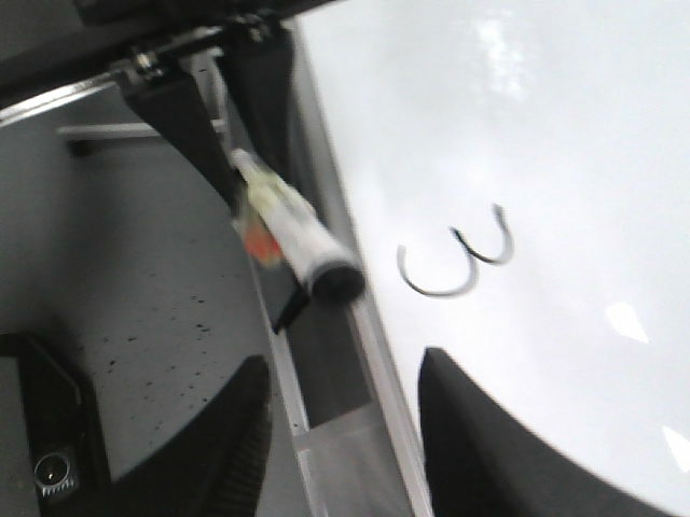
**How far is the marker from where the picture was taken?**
Roughly 14.7 centimeters.

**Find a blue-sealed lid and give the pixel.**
This photo doesn't show any blue-sealed lid.

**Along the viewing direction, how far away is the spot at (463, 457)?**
I'd say 8.3 centimeters.

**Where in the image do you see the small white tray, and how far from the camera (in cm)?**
I can't find the small white tray in this picture.

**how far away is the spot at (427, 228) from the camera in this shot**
34.7 centimeters, roughly.

